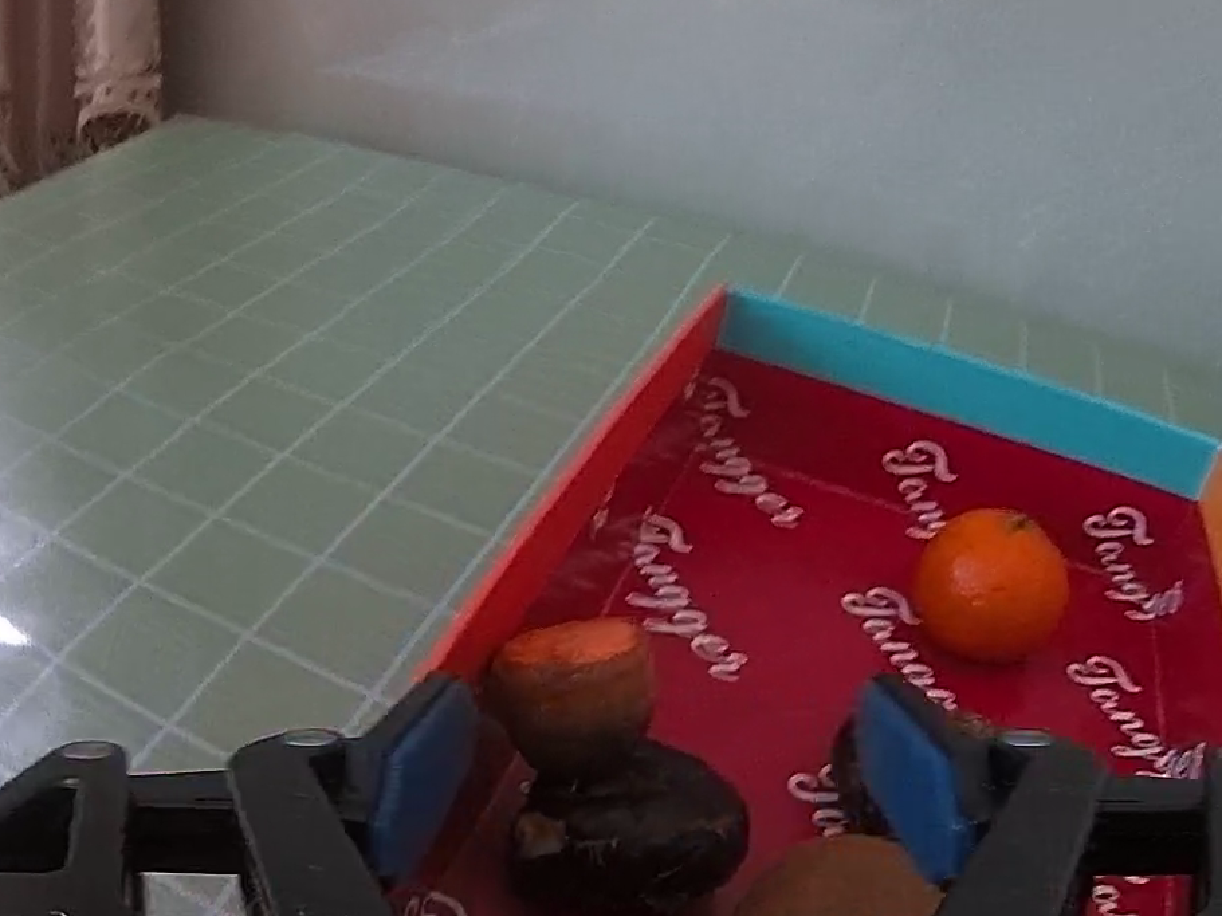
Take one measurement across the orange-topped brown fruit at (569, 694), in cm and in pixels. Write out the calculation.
True size ≈ 2.7 cm
Endpoints: (556, 623), (584, 767)
Size in the image = √((584 − 556)² + (767 − 623)²) = 147 px
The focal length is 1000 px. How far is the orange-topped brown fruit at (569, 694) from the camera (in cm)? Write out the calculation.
Distance = focal length × true size / size in the image = 1000 × 2.7 / 147 = 18.4 cm
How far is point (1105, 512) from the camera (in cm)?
28.8
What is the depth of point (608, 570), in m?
0.251
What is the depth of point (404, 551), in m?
0.261
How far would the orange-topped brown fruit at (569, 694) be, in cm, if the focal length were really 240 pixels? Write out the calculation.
Distance = focal length × true size / size in the image = 240 × 2.7 / 147 = 4.4 cm
